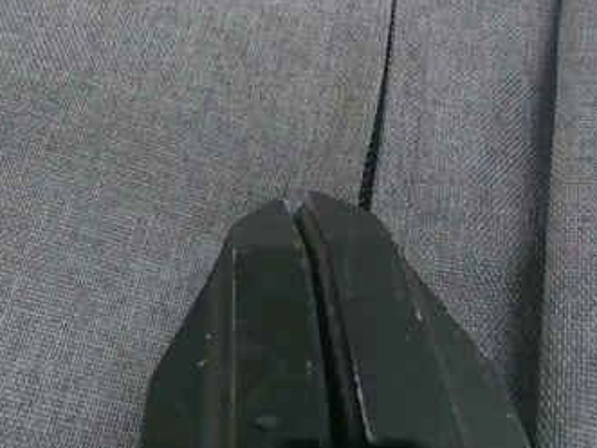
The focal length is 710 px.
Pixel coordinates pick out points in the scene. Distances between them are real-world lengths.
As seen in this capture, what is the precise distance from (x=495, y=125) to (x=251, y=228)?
0.05 metres

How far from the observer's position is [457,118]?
107 millimetres

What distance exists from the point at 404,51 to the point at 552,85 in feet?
0.08

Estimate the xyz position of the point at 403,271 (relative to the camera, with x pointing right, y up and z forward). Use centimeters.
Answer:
(1.1, -0.5, 7.6)

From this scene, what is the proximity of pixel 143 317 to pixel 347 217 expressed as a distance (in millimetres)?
28

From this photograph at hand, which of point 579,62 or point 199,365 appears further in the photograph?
point 579,62

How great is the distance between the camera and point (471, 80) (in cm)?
11.1

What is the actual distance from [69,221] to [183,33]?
36 mm

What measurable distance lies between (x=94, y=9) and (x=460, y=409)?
8.4cm

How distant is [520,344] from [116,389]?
4.8 cm

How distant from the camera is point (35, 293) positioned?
89 millimetres

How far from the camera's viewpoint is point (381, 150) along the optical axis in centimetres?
10.3

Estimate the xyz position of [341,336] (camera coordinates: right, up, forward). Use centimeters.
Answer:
(0.4, -1.0, 6.6)

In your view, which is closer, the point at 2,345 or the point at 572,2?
the point at 2,345

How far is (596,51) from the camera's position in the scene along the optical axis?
11.0cm

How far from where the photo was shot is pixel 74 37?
10.9cm

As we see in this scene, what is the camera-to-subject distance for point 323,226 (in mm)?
82

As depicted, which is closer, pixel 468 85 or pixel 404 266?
pixel 404 266

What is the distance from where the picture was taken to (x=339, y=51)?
112 mm

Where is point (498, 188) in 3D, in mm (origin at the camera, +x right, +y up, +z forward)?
(28, 5, 101)

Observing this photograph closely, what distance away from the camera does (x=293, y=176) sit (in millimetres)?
100
